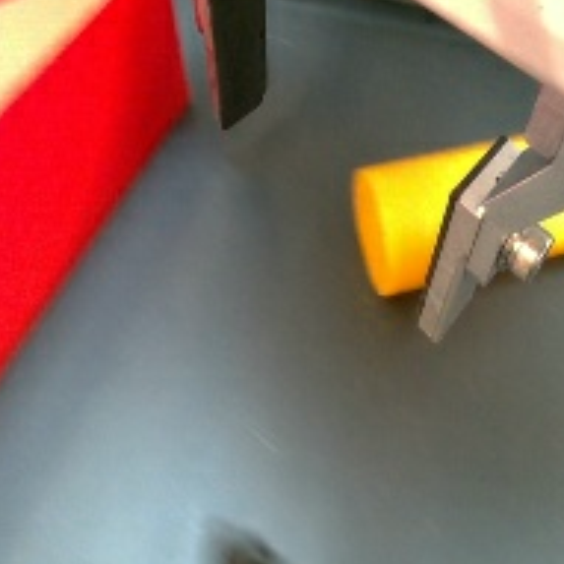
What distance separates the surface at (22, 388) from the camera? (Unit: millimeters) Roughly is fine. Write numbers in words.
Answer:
one hundred thirty-eight millimetres
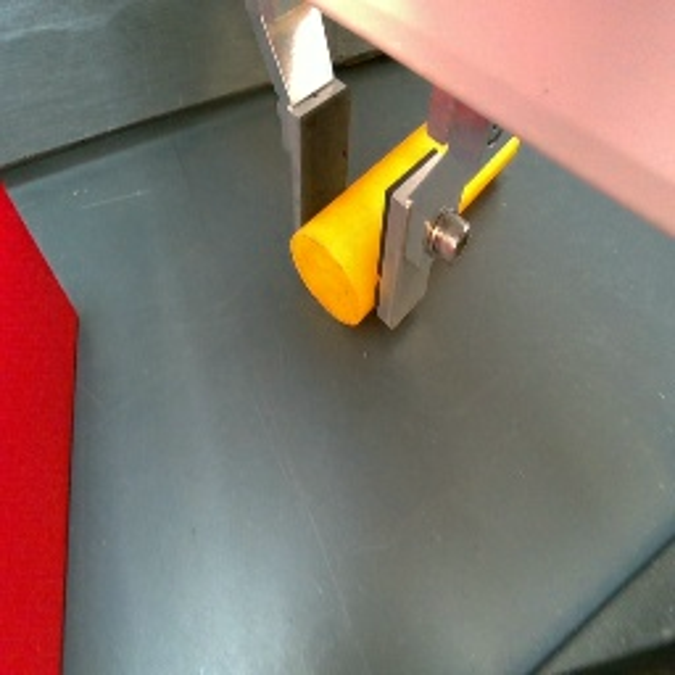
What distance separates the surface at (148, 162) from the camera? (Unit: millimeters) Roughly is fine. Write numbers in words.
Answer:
one hundred ninety millimetres
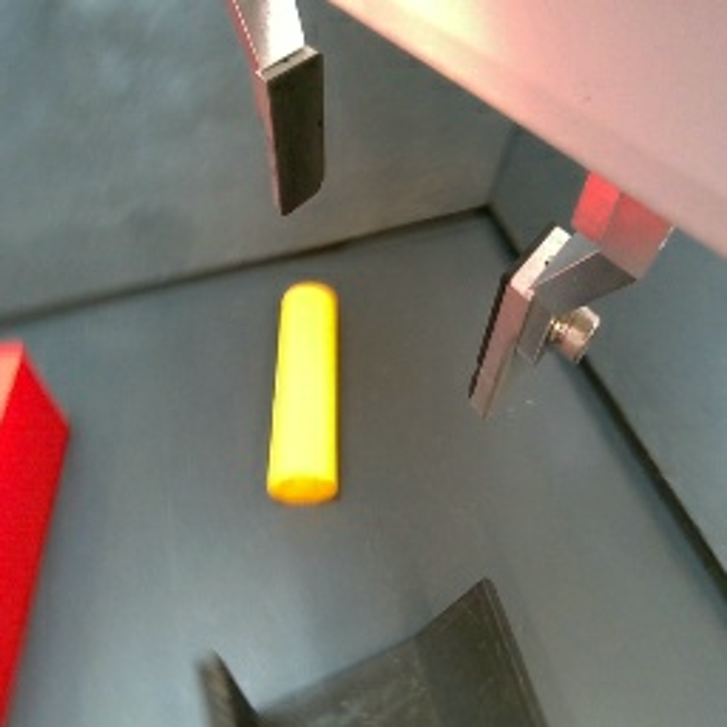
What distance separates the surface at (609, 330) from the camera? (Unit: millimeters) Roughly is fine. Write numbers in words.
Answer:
two hundred sixty-six millimetres
